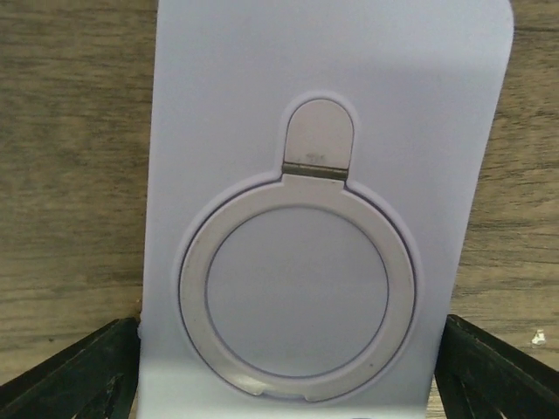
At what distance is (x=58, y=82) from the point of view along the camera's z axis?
83 millimetres

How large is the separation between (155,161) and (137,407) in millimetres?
62

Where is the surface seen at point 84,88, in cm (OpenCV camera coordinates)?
(-4.9, -3.0, 8.3)

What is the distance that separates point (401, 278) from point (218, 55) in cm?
6.2

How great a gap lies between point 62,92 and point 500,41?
0.326 feet

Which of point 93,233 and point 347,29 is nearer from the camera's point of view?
point 347,29

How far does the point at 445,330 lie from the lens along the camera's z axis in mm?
83

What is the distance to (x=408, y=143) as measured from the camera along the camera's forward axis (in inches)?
2.84

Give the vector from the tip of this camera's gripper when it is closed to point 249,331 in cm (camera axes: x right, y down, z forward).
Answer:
(-0.9, -0.7, -1.4)

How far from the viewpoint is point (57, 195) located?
3.47 inches

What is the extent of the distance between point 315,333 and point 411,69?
0.06 m

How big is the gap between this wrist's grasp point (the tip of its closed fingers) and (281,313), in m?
0.02

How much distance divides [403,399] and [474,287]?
0.04 metres

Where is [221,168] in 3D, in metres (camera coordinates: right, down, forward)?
(-0.013, -0.009, 0.074)

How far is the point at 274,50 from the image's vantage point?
0.07 metres

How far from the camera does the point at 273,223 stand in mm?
76

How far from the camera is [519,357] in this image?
65mm

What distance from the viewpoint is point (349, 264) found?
0.254ft

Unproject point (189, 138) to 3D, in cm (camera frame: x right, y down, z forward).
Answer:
(-2.0, -1.6, 7.3)

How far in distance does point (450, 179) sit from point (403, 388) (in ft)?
0.17

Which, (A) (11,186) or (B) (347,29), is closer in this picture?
(B) (347,29)

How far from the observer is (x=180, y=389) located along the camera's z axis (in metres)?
0.08

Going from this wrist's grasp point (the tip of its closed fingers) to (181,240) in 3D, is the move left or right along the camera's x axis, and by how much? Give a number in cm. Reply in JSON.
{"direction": "left", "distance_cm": 2.3}
